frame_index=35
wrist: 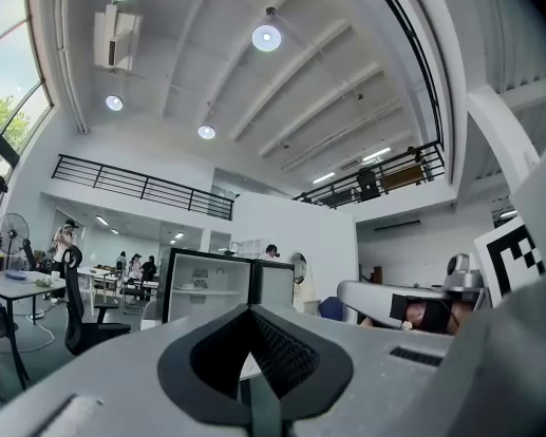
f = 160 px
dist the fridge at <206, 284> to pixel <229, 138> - 20 feet
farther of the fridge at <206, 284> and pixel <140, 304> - pixel <140, 304>
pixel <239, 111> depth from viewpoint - 15 feet
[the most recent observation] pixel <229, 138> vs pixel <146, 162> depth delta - 6 feet
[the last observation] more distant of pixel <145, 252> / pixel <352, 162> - pixel <352, 162>
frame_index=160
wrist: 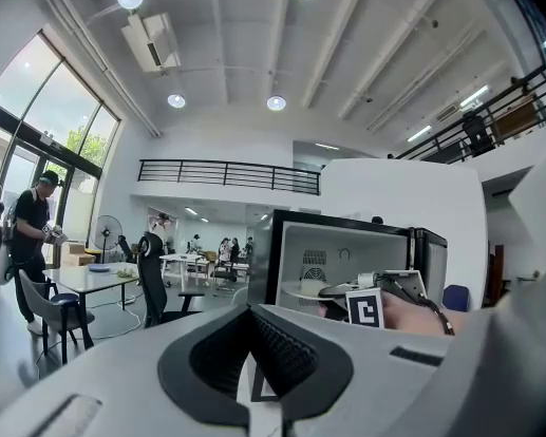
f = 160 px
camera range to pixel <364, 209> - 10 feet
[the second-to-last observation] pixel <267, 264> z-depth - 3 feet
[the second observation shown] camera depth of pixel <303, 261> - 2 feet
